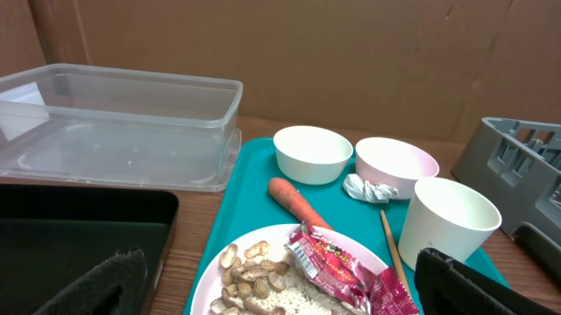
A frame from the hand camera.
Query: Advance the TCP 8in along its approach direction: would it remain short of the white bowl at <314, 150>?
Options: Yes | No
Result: Yes
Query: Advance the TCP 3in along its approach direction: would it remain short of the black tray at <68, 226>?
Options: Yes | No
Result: Yes
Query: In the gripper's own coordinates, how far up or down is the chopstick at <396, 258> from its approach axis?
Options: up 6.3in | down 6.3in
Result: down 6.3in
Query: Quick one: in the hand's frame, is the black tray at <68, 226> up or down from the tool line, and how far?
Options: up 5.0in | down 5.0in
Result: down 5.0in
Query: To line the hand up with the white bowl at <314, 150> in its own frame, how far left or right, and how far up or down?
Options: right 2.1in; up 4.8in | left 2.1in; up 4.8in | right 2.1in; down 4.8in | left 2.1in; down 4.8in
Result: right 2.1in; down 4.8in
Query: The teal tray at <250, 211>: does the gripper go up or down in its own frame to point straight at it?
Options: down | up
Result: down
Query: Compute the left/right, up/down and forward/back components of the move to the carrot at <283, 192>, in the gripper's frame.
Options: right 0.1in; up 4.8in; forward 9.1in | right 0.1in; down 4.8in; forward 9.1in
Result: right 0.1in; down 4.8in; forward 9.1in
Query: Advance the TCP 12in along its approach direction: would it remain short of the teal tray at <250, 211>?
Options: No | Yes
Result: No
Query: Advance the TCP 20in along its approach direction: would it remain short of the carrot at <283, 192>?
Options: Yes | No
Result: No
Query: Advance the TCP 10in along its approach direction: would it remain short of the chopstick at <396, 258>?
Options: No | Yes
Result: No
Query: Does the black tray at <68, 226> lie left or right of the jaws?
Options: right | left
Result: left
